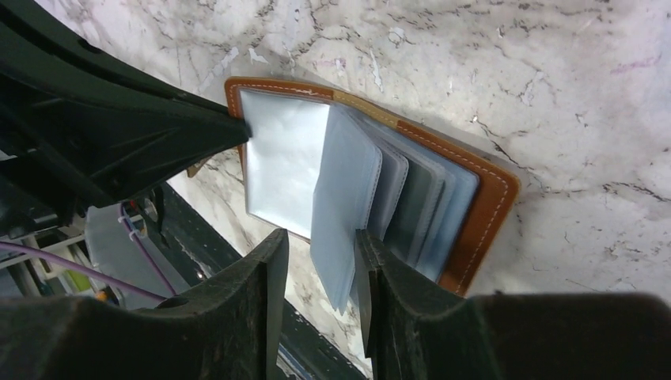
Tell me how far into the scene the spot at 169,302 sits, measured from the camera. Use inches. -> about 2.8 in
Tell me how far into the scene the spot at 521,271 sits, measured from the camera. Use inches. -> about 5.7 in
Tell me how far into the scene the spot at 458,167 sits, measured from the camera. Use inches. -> about 5.3 in
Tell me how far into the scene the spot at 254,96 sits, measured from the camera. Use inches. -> about 7.2 in
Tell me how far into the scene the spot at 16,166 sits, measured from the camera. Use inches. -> about 5.6 in
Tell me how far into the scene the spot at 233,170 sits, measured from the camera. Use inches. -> about 10.6 in
